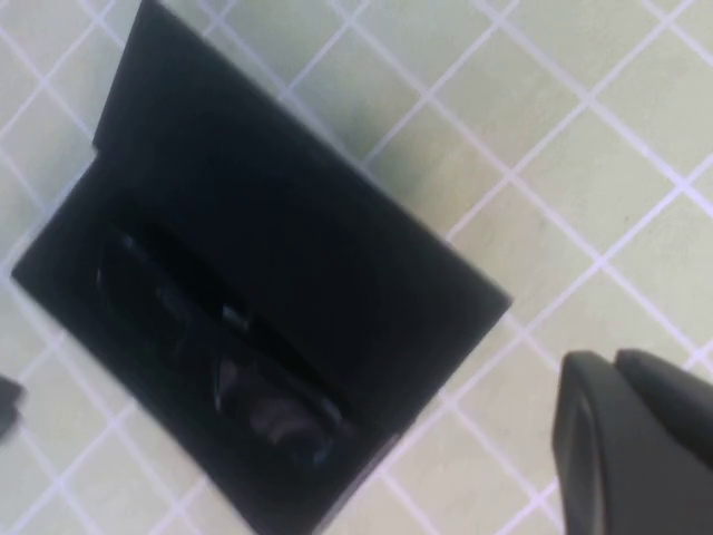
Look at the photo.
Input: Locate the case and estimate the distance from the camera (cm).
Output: 277,178, 23.7 centimetres
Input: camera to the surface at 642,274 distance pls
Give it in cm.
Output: 27.1
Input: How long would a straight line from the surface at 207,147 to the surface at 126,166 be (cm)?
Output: 4.4
